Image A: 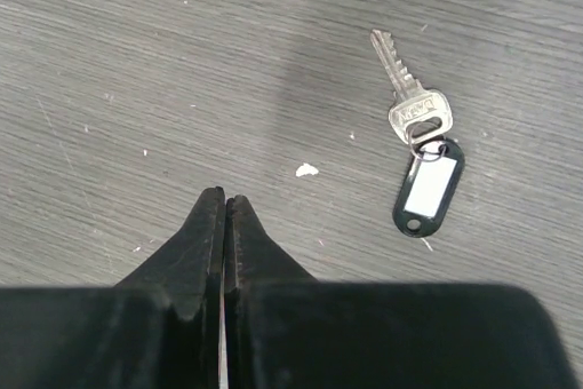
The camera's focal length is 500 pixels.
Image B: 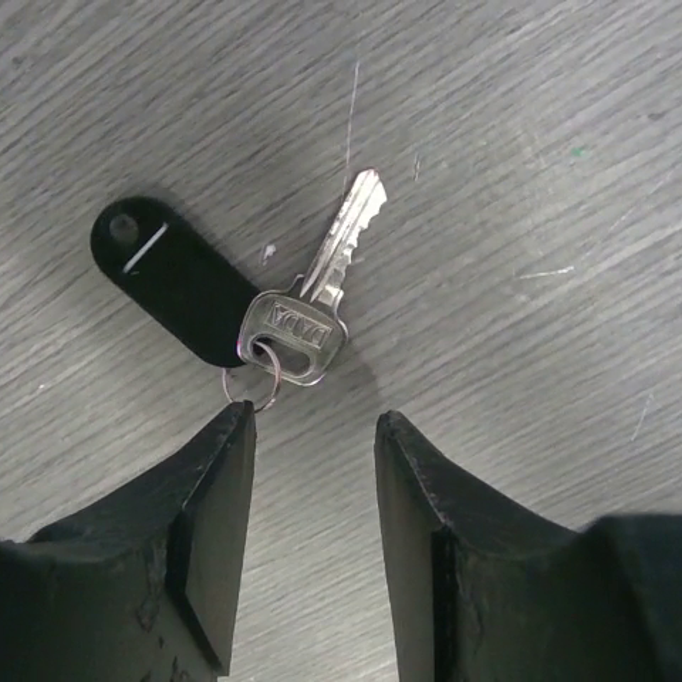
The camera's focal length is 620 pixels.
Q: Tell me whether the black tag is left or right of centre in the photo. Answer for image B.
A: left
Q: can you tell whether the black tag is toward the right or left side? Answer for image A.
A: right
